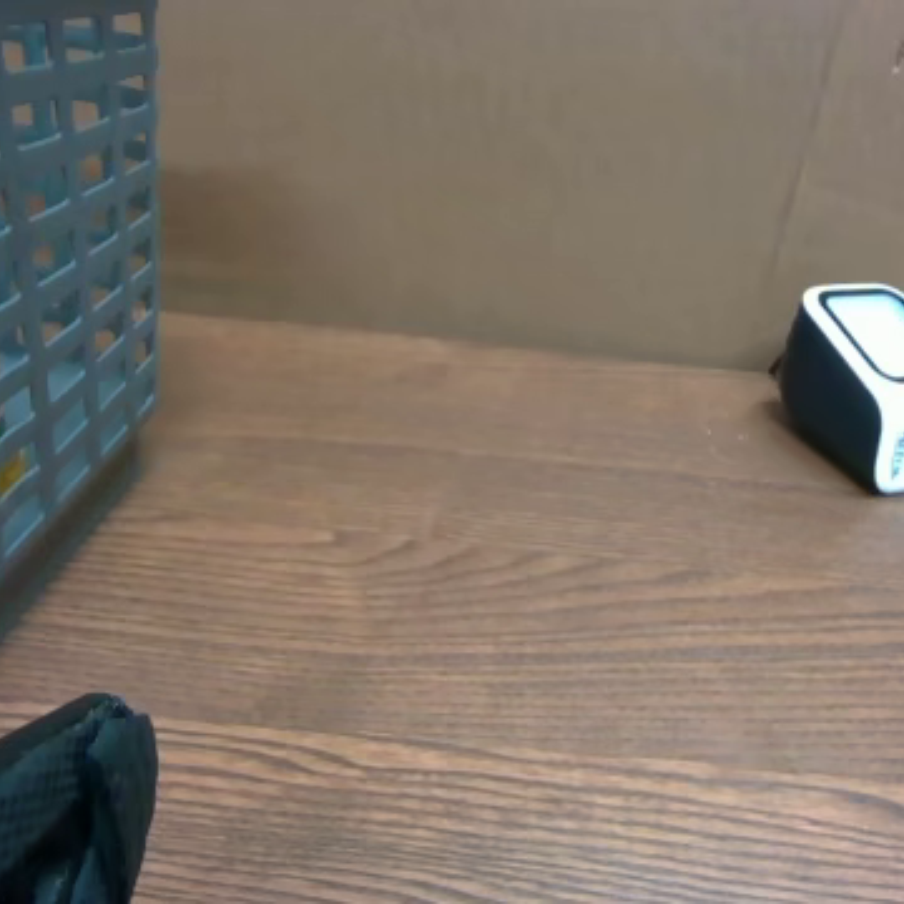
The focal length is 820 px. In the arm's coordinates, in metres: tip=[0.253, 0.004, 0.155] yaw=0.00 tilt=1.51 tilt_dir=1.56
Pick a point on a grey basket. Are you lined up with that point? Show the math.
Grey basket: at (16, 104)
Going straight down, the gripper lands: below the image
Offset right in the image ≈ -0.162 m
Offset up in the image ≈ 0.203 m
Image right, in the arm's axes = (cos(yaw), sin(yaw)) = (cos(0.00), sin(0.00)) = (1.000, 0.000)
Image up, in the arm's axes = (-sin(yaw), cos(yaw)) = (0.000, 1.000)
Move = offset right × image right + offset up × image up = -0.162 × (1.000, 0.000) + 0.203 × (0.000, 1.000) = (-0.162, 0.203) m
New position = tip + move = (0.253, 0.004) + (-0.162, 0.203) = (0.091, 0.207) m
Length of the move = √((-0.162)² + 0.203²) = 0.260 m
Lined up (within 0.02 m)? 0.260 ≥ 0.02, so no
